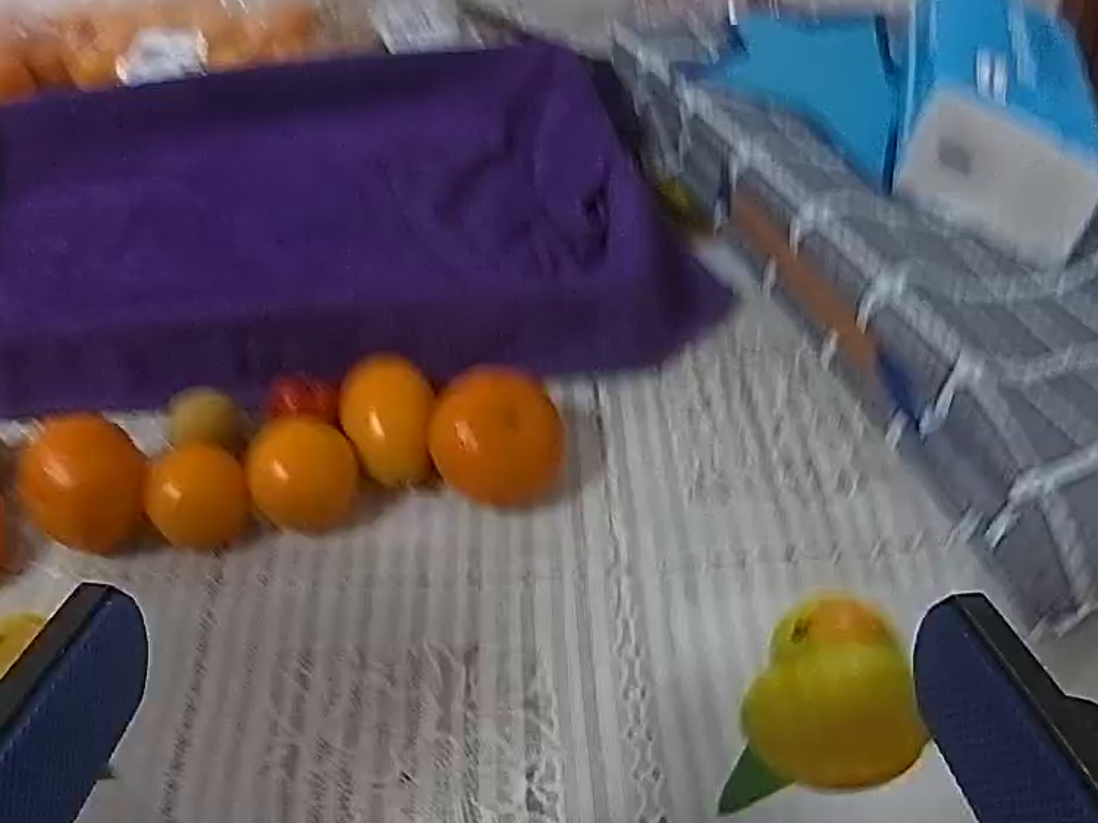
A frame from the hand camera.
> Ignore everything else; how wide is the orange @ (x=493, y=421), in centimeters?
4
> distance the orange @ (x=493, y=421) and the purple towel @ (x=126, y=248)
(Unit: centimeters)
22
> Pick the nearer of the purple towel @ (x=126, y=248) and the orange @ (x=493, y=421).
orange
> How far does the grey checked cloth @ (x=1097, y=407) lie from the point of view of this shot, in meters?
0.27
